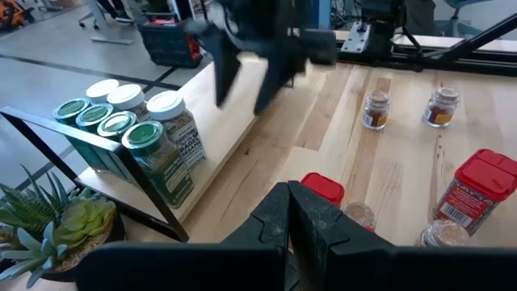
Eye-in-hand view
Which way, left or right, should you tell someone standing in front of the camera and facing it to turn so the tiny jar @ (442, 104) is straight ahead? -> left
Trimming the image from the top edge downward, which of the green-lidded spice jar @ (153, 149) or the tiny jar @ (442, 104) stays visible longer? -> the green-lidded spice jar
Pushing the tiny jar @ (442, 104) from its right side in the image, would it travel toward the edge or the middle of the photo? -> the middle
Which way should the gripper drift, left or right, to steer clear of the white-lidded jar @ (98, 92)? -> right
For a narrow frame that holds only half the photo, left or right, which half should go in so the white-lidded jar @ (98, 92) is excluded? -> right
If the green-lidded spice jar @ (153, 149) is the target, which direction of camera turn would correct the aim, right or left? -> left
